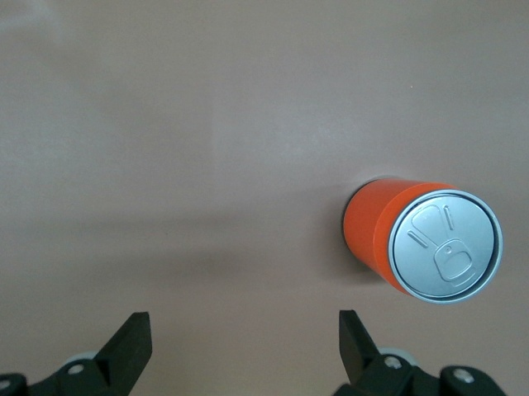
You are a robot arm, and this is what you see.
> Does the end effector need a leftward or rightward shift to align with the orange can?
Right.
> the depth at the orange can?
17.8 in.
